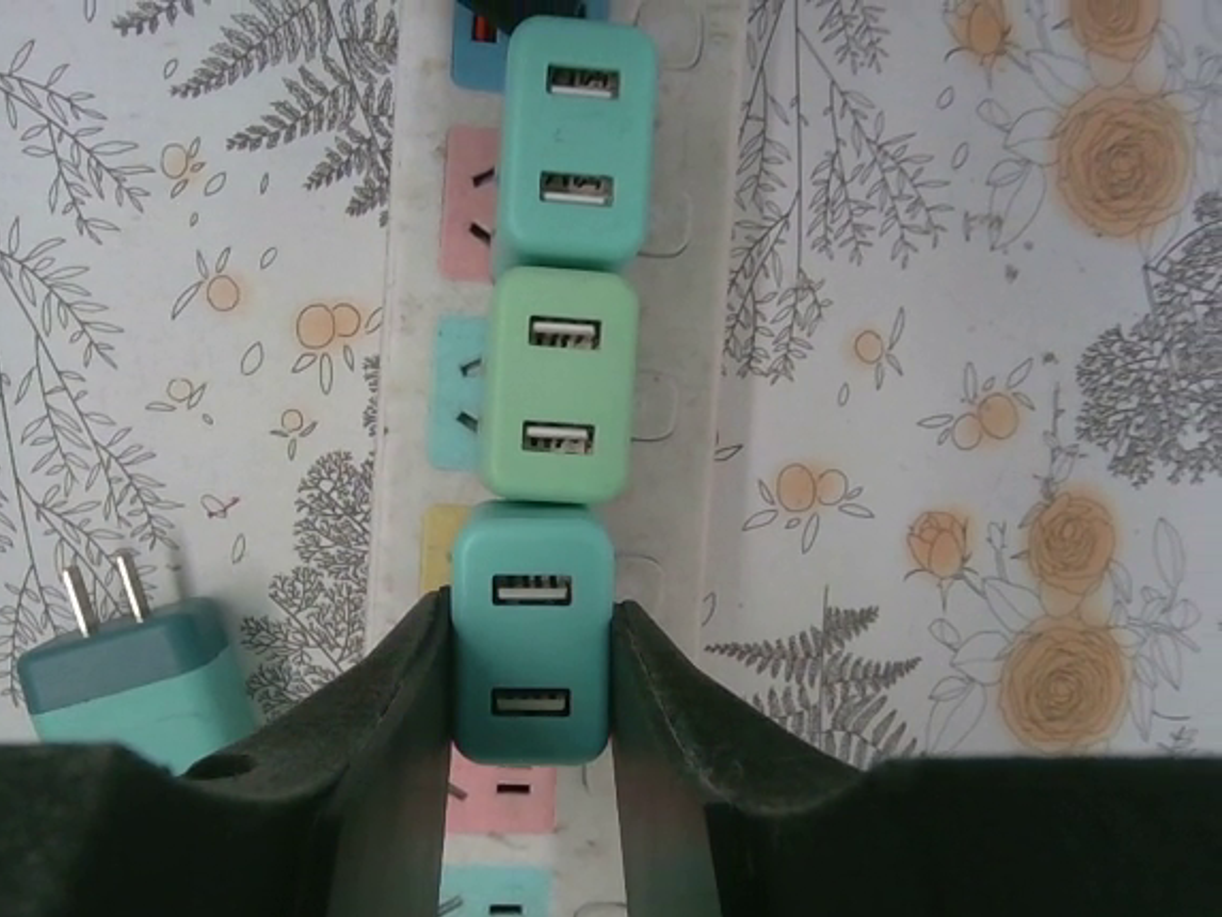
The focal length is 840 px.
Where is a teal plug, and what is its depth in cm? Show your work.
Position in the image: (532, 591)
Opposite edges: (532, 506), (532, 764)
Size in pixels = 764 - 506 = 258 px
Real size: about 4.3 cm
Distance = focal length * real size / size in pixels = 840 * 4.3 / 258 = 14.0 cm
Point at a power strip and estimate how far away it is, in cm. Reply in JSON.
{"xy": [679, 276], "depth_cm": 19.1}
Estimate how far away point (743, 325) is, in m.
0.22
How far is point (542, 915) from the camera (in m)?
0.20
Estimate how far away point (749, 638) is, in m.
0.23
